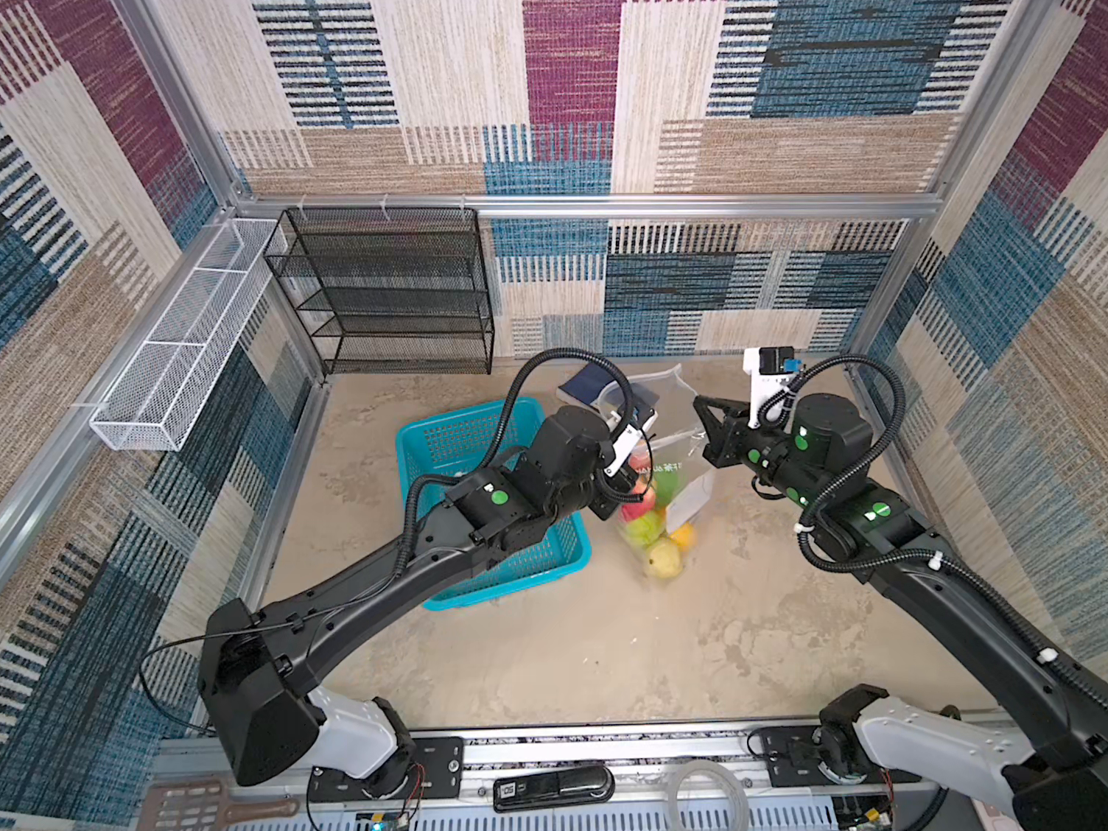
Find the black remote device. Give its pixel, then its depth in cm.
(590, 784), 68.6 cm
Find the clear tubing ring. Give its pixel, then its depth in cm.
(674, 824), 71.0 cm
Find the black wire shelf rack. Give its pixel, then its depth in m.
(406, 289), 1.117 m
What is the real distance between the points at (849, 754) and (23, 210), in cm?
110.2
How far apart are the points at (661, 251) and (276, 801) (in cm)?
104.4
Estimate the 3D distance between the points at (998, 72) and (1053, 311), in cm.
35.8
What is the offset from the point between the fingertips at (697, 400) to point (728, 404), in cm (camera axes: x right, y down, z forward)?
2.1, 0.6, -6.9
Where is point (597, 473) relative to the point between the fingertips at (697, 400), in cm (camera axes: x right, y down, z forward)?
-13.5, 8.5, -9.7
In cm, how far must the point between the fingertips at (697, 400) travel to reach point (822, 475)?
21.1
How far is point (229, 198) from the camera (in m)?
0.922
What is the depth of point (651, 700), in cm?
80.3
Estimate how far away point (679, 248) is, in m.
1.064
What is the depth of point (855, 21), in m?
0.768
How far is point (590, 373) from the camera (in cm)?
121.7
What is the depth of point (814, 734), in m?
0.765
